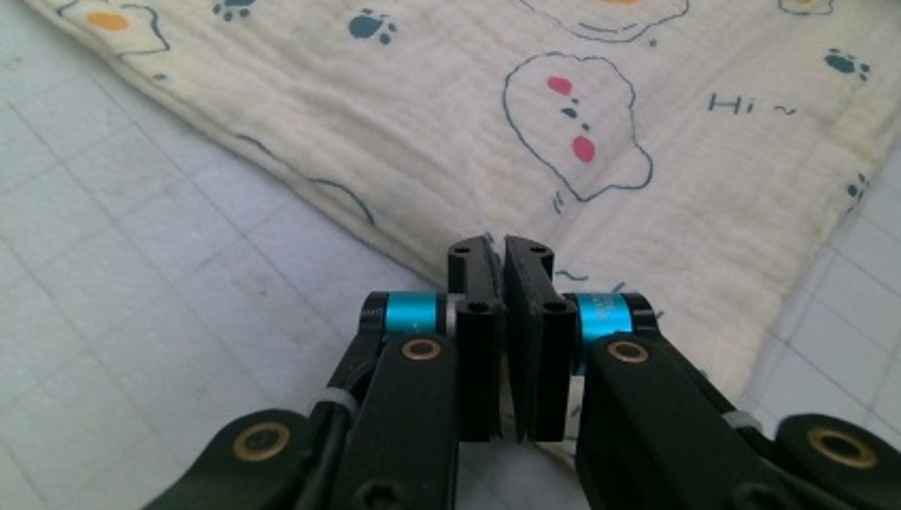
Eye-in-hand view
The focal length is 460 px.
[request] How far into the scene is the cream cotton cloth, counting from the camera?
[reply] approx. 147 millimetres
